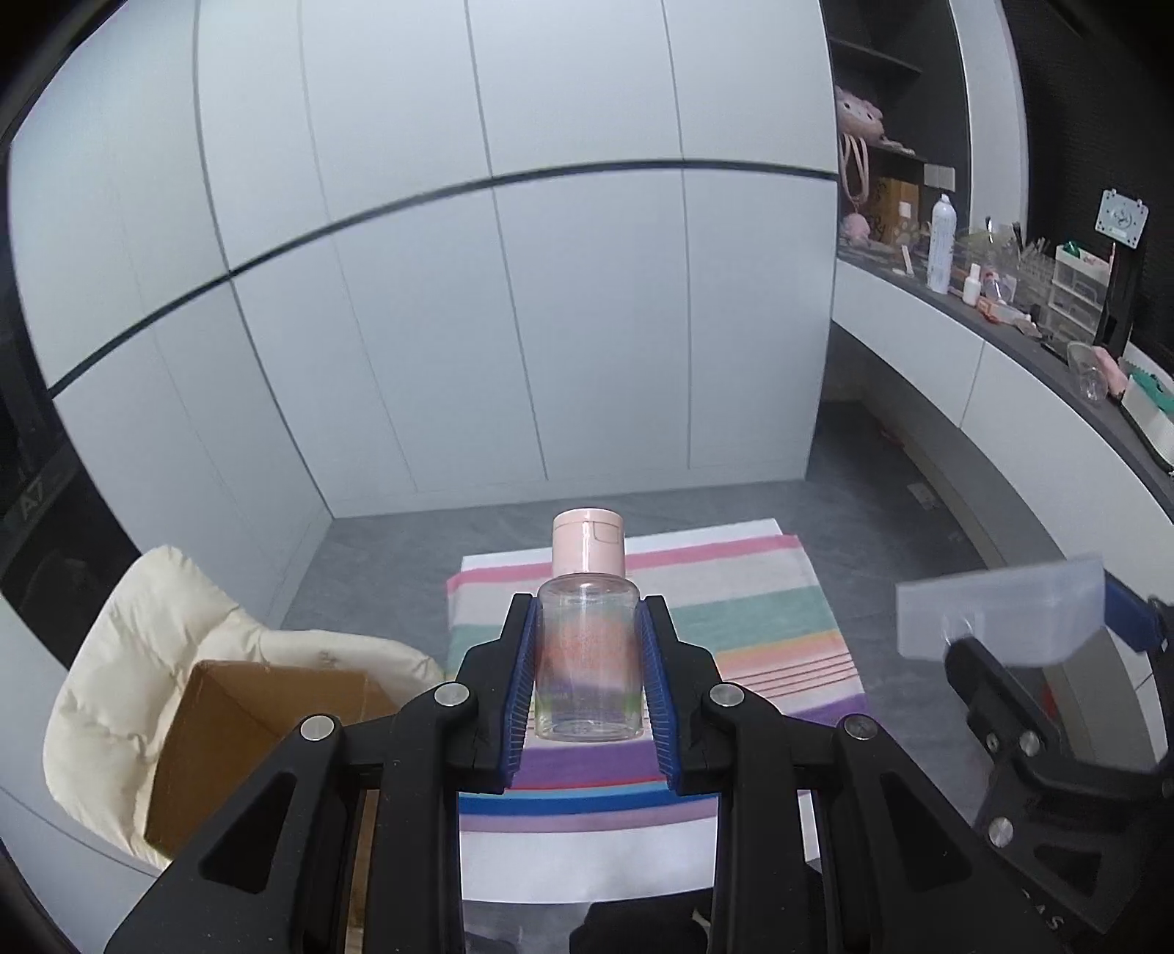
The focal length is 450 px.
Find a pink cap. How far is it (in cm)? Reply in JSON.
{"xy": [588, 538], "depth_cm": 11.9}
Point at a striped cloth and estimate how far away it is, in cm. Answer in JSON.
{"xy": [739, 588], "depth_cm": 64.8}
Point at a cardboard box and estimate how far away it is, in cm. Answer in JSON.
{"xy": [234, 710], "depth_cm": 44.4}
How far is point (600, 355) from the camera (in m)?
1.227
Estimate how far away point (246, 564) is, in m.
1.107
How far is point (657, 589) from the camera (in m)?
0.665
